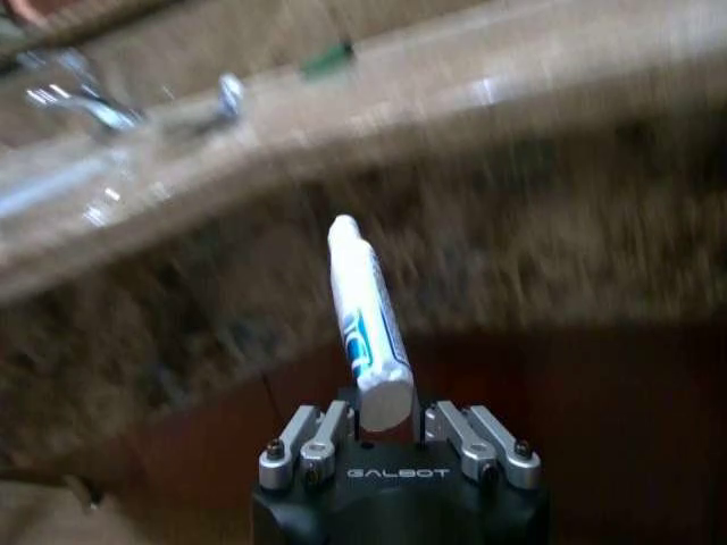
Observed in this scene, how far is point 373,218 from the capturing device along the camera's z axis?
382mm

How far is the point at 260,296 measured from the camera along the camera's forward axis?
0.406m

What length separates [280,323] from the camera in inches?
16.72

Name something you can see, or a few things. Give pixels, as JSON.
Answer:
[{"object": "tube", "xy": [370, 324]}]

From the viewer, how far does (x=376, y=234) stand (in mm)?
387
